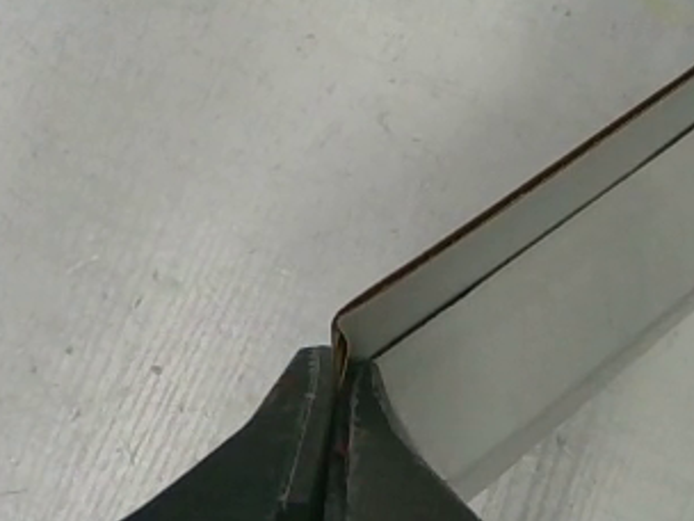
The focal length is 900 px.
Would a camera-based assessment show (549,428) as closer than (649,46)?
Yes

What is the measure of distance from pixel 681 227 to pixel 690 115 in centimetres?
2.2

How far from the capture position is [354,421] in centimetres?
11.1

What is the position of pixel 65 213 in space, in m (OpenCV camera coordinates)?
(-0.080, -0.013, 0.258)

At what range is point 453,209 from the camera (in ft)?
0.861

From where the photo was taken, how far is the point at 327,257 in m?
0.259

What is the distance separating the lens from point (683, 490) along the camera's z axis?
25.5 centimetres

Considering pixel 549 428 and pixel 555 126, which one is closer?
pixel 549 428

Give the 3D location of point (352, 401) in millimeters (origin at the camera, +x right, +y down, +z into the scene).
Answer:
(1, 19, 120)

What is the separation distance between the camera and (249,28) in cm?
26.7

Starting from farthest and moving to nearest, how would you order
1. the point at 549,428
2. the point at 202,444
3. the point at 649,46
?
1. the point at 649,46
2. the point at 202,444
3. the point at 549,428

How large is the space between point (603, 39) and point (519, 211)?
13.9 cm

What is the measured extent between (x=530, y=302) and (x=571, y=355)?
0.012 m

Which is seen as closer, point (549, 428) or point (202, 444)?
point (549, 428)

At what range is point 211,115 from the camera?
0.863ft

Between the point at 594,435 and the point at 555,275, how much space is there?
0.111 m

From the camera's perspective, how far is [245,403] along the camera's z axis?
0.829 ft

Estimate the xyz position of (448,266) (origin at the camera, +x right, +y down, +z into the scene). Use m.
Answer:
(0.017, 0.001, 0.150)

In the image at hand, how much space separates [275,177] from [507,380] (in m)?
0.125

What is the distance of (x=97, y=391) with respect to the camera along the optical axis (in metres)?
0.252

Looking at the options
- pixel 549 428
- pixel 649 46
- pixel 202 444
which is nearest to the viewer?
pixel 549 428

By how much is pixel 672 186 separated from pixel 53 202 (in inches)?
6.69

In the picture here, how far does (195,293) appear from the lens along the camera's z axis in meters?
0.256
